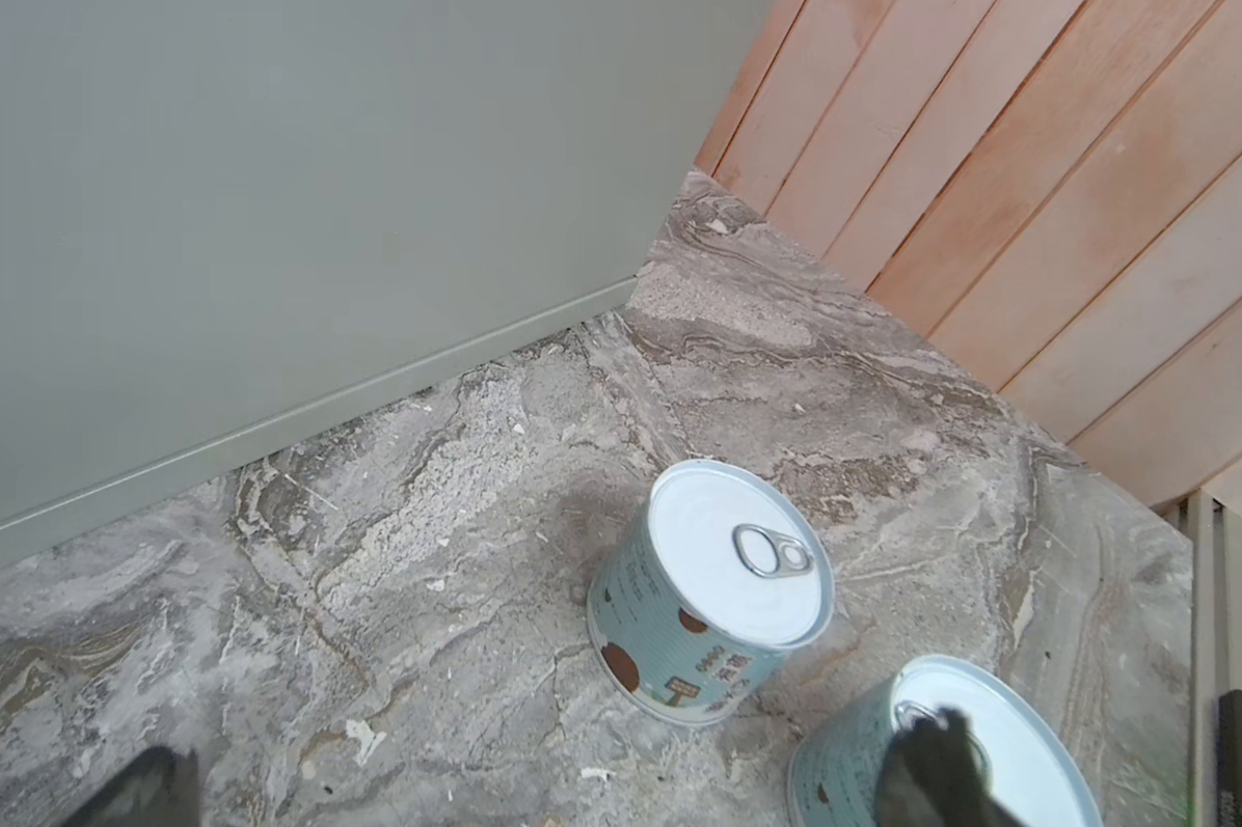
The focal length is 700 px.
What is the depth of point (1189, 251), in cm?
50.9
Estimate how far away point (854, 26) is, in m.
0.604
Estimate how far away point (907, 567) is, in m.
0.373
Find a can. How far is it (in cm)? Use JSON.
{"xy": [710, 597], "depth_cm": 23.7}
